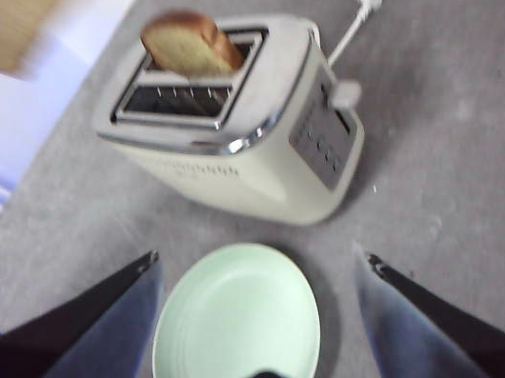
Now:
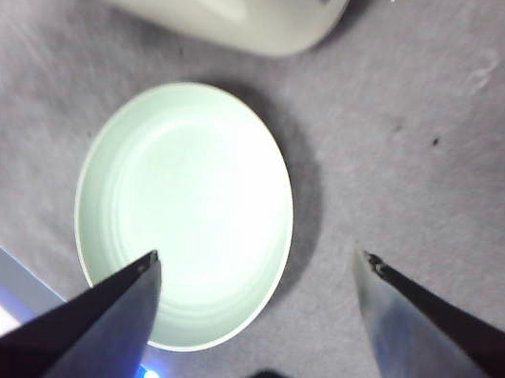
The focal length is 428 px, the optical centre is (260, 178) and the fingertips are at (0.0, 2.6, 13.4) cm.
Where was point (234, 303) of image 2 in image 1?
out of view
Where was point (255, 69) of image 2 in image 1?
[289, 234]
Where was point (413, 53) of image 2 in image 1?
[390, 220]
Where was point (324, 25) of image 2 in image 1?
[332, 204]
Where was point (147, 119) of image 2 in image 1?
[213, 272]
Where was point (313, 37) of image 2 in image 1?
[326, 211]
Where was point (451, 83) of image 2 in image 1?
[416, 237]
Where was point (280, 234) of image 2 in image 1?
[311, 346]
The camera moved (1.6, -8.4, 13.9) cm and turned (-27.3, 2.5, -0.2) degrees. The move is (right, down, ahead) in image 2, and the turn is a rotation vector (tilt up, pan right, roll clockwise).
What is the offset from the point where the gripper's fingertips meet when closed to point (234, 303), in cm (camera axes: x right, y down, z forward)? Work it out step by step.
In image 1: out of view, so can't triangulate
Estimated depth ≈ 31.6 cm
Right of the camera = (x - centre x) * depth / focal length = (234 - 260) * 31.6 / 428 = -1.9 cm
Down from the camera = (y - centre y) * depth / focal length = (303 - 178) * 31.6 / 428 = 9.2 cm
From the fingertips = (right, down, depth) - fingertips = (-1.9, 9.2, 31.6) - (0.0, 2.6, 13.4) = (-1.9, 6.6, 18.2) cm
Between the fingers? no
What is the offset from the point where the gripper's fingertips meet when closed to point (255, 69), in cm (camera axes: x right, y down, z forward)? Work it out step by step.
In image 1: (289, 234)
Lens distortion: small
Corrected for the turn = (289, 234) rotated by (27.3, -2.5, 0.2) degrees = (271, 24)
Disparity in y = 24 - 69 = -45 px
Pixels from centre = 24 - 178 = -154 px
Depth = (focal length * move down - pixels from centre * move ahead) / disparity = (428 * (-8.4) - (-154) * 13.9) / (-45) = (-3595.2 - (-2140.6)) / (-45) = -1454.6 / (-45) = 32.3 cm
Right of the camera = (x - centre x) * depth / focal length = (255 - 260) * 32.3 / 428 = -0.4 cm
Down from the camera = (y - centre y) * depth / focal length = (69 - 178) * 32.3 / 428 = -8.2 cm
From the fingertips = (right, down, depth) - fingertips = (-0.4, -8.2, 32.3) - (0.0, 2.6, 13.4) = (-0.4, -10.8, 18.9) cm
Between the fingers? no
